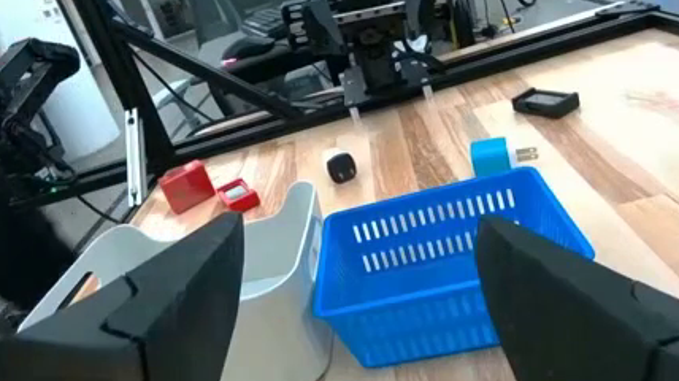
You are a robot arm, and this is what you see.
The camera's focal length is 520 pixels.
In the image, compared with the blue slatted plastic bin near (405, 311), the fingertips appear higher.
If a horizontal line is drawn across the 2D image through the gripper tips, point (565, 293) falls below it.
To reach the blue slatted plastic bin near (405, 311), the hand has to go right.
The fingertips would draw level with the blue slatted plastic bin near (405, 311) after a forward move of 14.2 cm.
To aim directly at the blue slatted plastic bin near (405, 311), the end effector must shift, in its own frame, down.
